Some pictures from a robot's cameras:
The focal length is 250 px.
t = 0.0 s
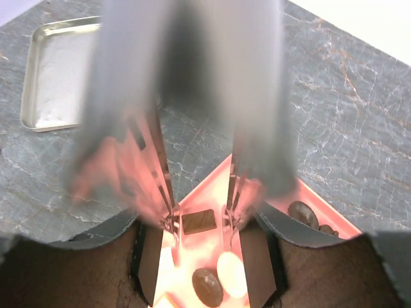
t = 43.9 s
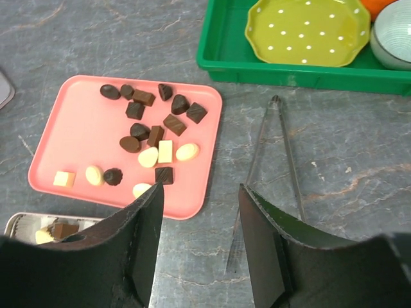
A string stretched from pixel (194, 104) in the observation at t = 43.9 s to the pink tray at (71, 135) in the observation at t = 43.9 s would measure 227 mm.
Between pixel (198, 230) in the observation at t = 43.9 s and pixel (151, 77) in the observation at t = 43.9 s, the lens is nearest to pixel (198, 230) in the observation at t = 43.9 s.
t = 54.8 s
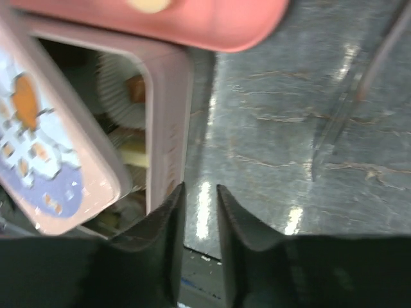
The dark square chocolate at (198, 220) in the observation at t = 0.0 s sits 259 mm from the camera.
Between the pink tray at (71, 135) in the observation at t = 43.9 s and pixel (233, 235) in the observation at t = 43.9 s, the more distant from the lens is the pink tray at (71, 135) in the observation at t = 43.9 s.
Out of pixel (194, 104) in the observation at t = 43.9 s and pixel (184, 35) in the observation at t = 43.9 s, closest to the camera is pixel (194, 104) in the observation at t = 43.9 s.
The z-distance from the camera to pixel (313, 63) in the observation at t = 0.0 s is 355 mm.
